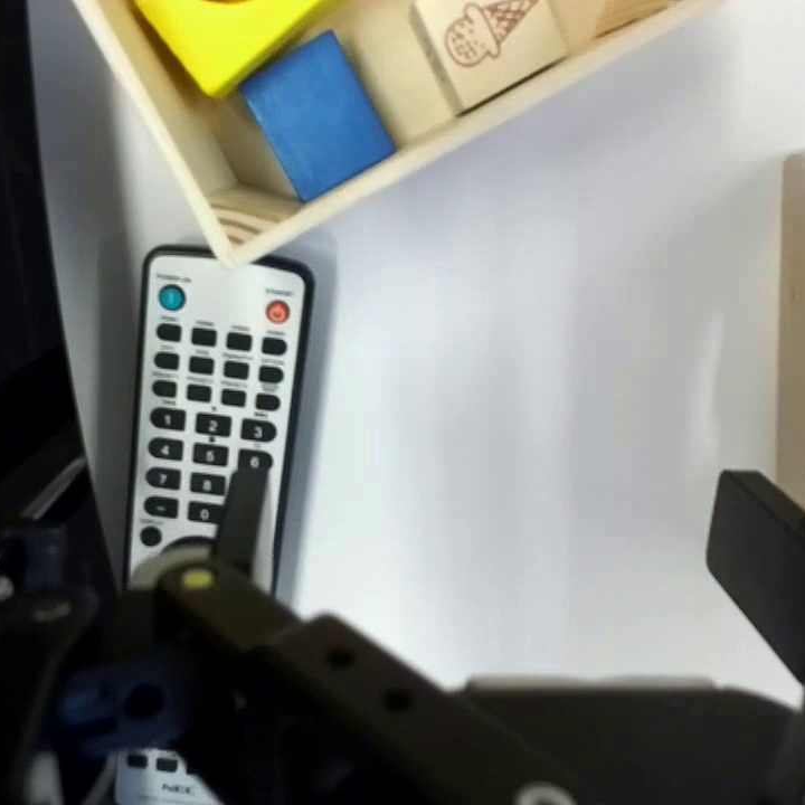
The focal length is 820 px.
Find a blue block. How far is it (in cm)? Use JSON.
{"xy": [305, 93], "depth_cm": 22.5}
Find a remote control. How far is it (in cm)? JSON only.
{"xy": [220, 314], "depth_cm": 24.1}
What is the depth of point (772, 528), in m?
0.136
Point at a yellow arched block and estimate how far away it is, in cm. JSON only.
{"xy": [220, 35], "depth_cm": 21.2}
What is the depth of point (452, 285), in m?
0.256
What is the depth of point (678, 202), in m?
0.246
